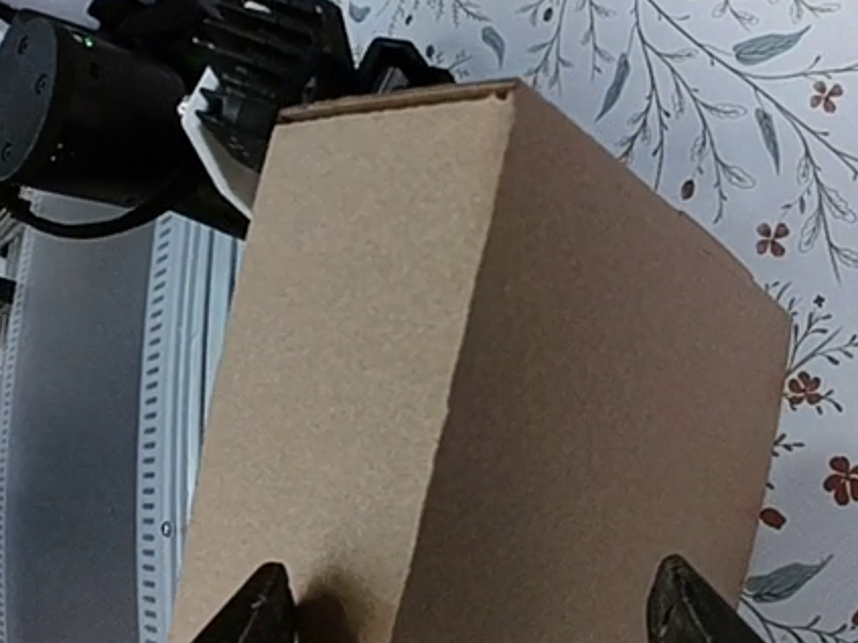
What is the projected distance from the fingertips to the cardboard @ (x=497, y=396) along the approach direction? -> approximately 0.018 meters
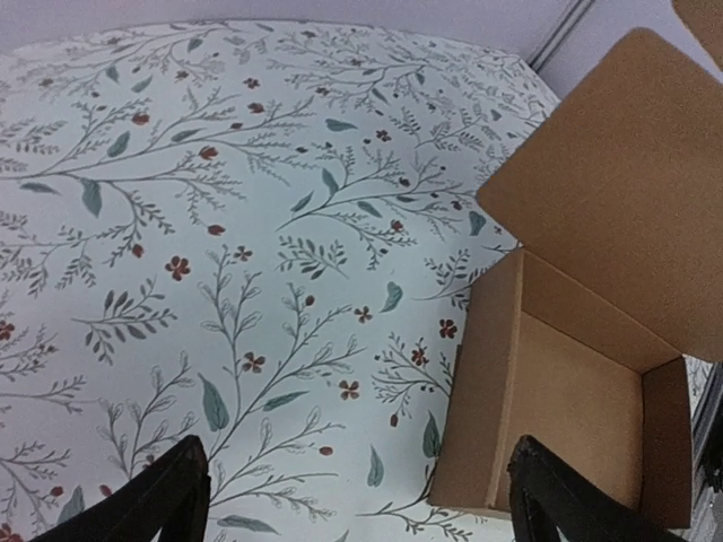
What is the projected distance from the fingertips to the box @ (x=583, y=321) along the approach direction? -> approximately 0.195 meters
